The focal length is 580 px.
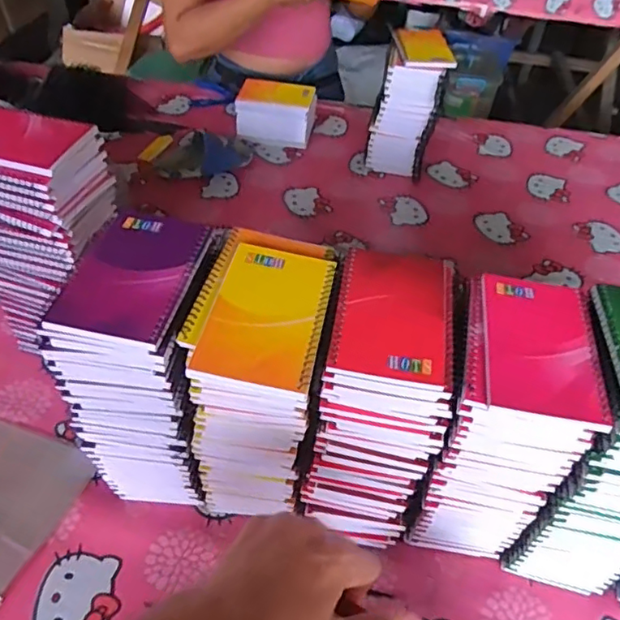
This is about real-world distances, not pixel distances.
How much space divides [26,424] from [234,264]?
0.370 metres

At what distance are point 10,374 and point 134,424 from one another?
31.4 cm

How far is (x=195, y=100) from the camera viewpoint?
4.031ft

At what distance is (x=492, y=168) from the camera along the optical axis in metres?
1.088

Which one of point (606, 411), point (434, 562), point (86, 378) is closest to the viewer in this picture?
point (606, 411)

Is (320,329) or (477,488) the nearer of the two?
(320,329)

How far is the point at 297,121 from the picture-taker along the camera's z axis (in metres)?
1.092

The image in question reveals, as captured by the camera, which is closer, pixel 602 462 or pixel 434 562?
pixel 602 462

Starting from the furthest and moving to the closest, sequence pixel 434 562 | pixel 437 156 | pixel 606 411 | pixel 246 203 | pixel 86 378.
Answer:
pixel 437 156 → pixel 246 203 → pixel 434 562 → pixel 86 378 → pixel 606 411

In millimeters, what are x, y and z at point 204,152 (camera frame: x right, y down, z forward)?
(-184, -274, 1000)

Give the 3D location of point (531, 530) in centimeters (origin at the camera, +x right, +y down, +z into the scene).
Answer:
(19.8, 19.7, 51.5)

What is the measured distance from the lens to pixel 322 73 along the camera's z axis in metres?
1.352

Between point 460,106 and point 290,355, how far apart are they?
2225 mm

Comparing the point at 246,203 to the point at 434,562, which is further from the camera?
the point at 246,203

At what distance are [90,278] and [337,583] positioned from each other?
266mm

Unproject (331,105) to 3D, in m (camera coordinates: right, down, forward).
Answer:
(0.046, -0.434, 1.226)

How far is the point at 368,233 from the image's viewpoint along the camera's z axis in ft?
3.045

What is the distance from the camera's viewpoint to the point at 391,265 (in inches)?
18.72

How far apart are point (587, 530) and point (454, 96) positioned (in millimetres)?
2155

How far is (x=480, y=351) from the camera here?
0.420 meters

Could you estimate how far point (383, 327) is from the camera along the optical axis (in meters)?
0.423

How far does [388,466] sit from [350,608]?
133 millimetres

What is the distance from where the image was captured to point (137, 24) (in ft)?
7.626
